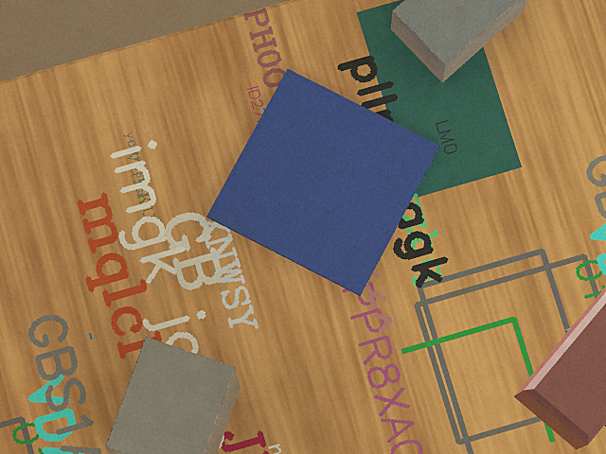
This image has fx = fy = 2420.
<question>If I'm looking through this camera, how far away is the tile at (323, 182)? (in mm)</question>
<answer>1095 millimeters</answer>
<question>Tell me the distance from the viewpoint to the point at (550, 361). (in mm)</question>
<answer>723 millimeters</answer>
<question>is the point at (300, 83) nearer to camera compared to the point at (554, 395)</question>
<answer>No</answer>
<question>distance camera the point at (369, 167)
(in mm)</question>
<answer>1096 millimeters</answer>
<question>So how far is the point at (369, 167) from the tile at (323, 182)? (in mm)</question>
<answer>22 millimeters</answer>
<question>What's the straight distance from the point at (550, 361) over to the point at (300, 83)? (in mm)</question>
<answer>403 millimeters</answer>
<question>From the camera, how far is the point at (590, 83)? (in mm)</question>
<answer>1106 millimeters</answer>
